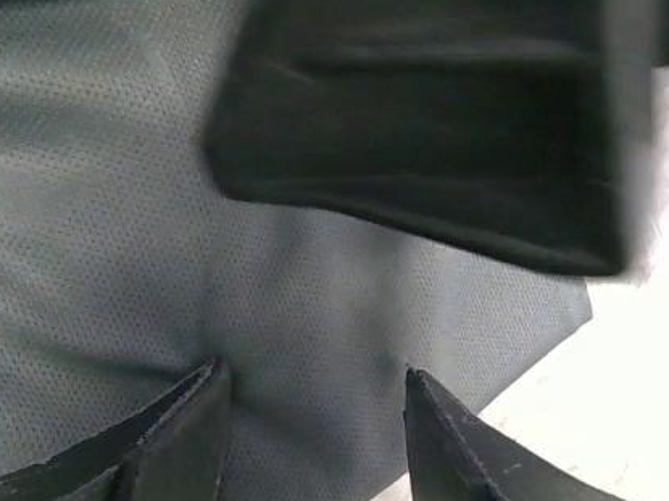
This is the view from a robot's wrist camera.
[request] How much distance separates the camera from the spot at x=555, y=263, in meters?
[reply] ~0.070 meters
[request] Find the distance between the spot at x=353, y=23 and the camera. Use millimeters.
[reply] ~83 millimeters
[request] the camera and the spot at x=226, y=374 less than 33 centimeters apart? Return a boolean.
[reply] true
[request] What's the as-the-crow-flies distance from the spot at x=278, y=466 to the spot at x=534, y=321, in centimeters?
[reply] ~9.8 centimeters
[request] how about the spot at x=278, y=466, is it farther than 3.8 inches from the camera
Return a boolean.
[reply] true
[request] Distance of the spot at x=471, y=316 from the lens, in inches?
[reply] ~7.5 inches
